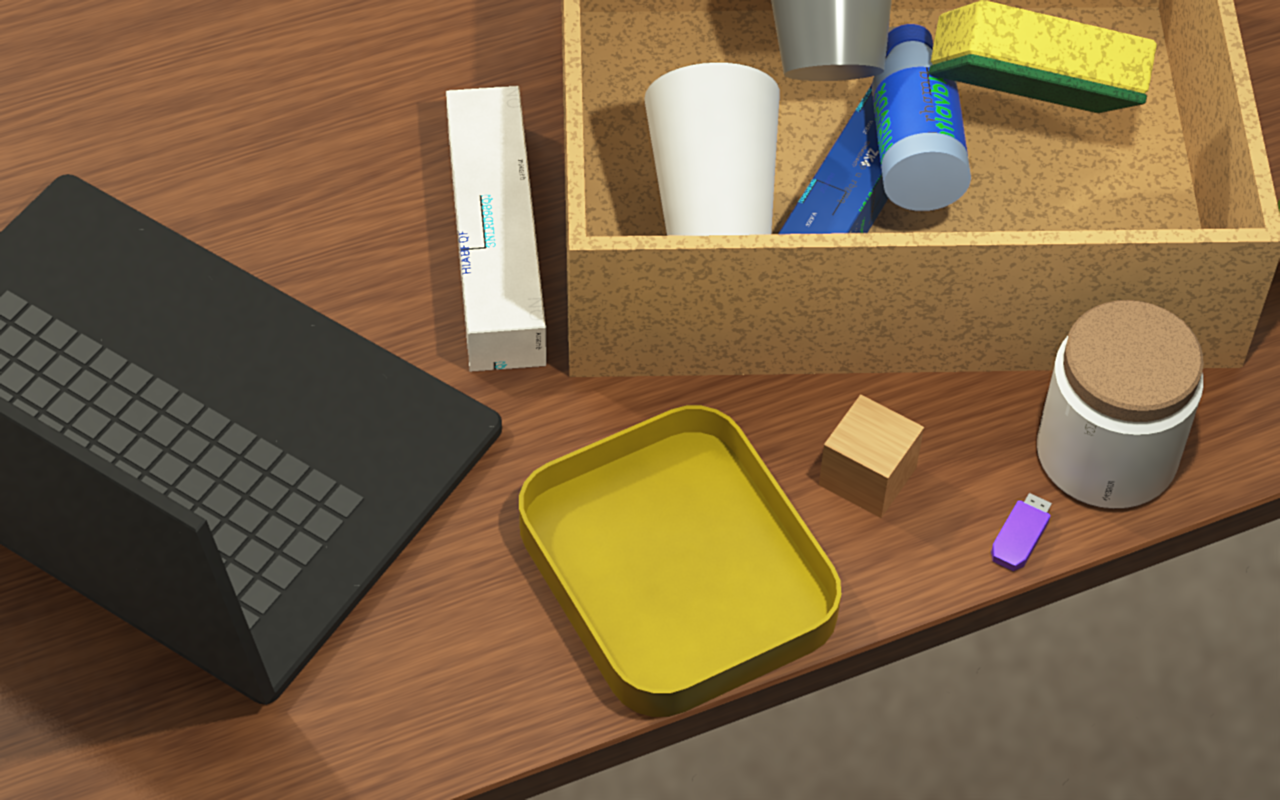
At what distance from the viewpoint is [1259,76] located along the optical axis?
176.0cm

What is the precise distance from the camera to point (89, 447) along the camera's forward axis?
1.560 metres

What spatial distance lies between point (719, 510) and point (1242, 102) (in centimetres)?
38.6

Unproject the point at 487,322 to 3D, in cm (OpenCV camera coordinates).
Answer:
(-8.8, -4.5, 158.4)

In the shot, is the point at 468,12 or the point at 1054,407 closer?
the point at 1054,407

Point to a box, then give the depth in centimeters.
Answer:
(495,230), 162.3 centimeters

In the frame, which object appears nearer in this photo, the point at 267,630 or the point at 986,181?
the point at 267,630

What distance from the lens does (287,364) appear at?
159.7cm

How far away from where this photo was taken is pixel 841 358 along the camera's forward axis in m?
1.604

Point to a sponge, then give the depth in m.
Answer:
(1042, 57), 1.563 m

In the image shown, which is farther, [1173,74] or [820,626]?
[1173,74]

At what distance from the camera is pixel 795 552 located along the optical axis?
1.539 metres

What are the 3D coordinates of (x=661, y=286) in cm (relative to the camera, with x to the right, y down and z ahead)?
(1.2, -6.4, 154.2)

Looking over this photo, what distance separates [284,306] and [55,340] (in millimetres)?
135

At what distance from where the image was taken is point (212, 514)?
1535mm

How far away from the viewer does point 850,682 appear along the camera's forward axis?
2259 millimetres

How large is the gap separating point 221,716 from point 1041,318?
0.518 meters

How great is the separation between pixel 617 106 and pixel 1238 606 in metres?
0.858

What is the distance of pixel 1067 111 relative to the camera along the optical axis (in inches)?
68.31
